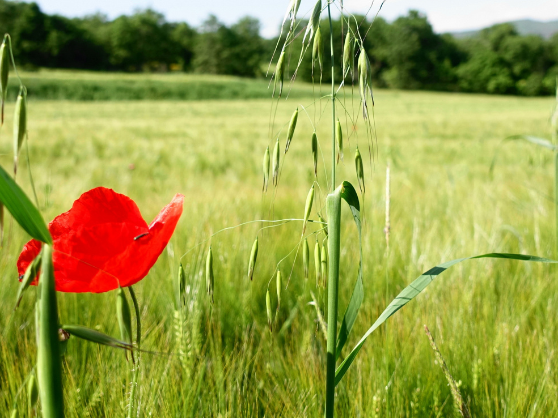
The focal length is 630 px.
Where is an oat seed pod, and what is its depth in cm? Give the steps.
Pixel: (19, 124)
Edge pixels: (15, 175), (22, 85)
Apparent span = √((22 - 15)² + (175 - 85)²) = 90 px
Actual span ≈ 3.2 cm
Depth = focal length · actual span / apparent span = 630 · 3.2 / 90 = 22.4 cm
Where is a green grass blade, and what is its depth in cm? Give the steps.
Pixel: (359, 283)
Edge pixels: (338, 358), (351, 183)
Apparent span = √((351 - 338)² + (358 - 183)²) = 175 px
Actual span ≈ 7.7 cm
Depth = focal length · actual span / apparent span = 630 · 7.7 / 175 = 27.7 cm
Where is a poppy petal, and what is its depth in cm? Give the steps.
Pixel: (104, 242)
Edge pixels: (18, 269), (180, 216)
Apparent span = √((180 - 18)² + (269 - 216)²) = 170 px
Actual span ≈ 6.9 cm
Depth = focal length · actual span / apparent span = 630 · 6.9 / 170 = 25.6 cm
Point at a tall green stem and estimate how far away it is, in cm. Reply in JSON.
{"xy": [333, 254], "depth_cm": 25.9}
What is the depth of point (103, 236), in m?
0.257
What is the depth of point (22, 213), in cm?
19.5
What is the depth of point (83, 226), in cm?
25.9
